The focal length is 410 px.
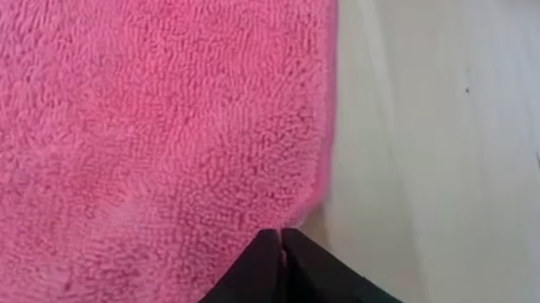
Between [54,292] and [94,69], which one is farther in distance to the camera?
[94,69]

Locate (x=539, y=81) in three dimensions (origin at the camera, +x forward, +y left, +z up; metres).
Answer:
(0.156, -0.098, 0.025)

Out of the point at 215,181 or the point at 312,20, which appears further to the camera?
the point at 312,20

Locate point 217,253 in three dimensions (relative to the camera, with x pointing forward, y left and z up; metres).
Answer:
(0.124, 0.017, -0.032)

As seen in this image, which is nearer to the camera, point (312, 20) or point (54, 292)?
point (54, 292)

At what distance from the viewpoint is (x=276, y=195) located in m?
0.132

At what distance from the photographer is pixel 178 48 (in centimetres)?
14.3

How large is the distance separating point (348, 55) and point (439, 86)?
0.113 ft

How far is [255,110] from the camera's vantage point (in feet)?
0.457

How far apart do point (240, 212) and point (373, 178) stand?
0.047 m

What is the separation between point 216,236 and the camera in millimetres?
126

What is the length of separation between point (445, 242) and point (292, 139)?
61 mm

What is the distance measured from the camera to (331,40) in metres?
0.152

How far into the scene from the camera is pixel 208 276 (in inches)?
4.80

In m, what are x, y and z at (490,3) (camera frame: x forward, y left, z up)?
(0.165, -0.084, 0.057)

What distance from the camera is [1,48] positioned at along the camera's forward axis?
0.137m

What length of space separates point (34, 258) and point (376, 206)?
0.112 meters

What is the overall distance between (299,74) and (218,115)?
32 mm

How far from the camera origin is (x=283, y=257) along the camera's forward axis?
3.46 inches

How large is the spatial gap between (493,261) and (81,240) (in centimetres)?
13.3

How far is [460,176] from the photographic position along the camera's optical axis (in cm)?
14.2
